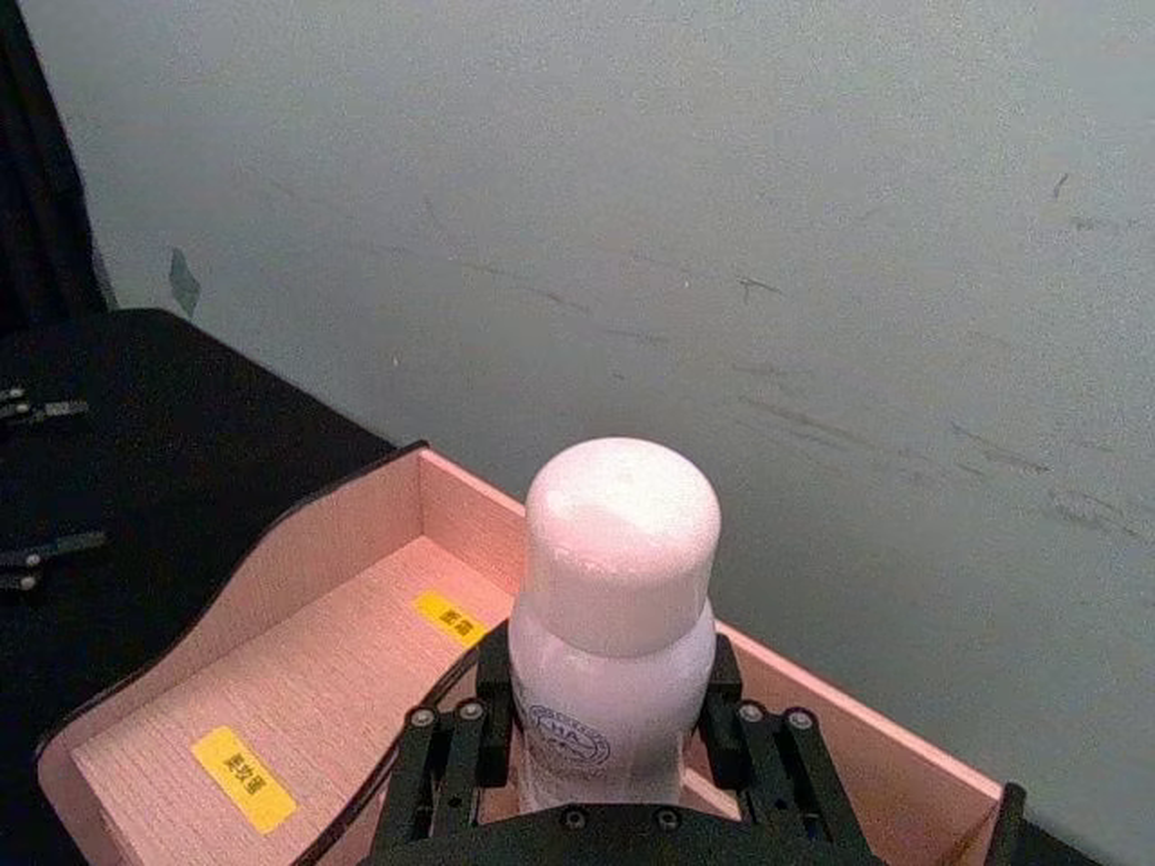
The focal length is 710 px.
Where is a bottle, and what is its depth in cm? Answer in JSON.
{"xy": [610, 621], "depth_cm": 11.7}
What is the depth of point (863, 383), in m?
0.32
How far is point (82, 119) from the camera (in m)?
0.73
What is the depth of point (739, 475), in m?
0.39
